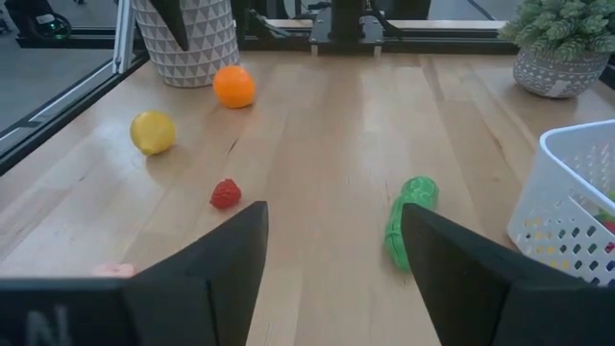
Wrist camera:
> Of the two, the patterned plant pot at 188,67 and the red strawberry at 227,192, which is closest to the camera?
Pretty sure it's the red strawberry.
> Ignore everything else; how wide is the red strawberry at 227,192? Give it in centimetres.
It measures about 2.7 cm.
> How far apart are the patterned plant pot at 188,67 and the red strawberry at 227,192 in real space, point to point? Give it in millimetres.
Straight line: 253 mm.
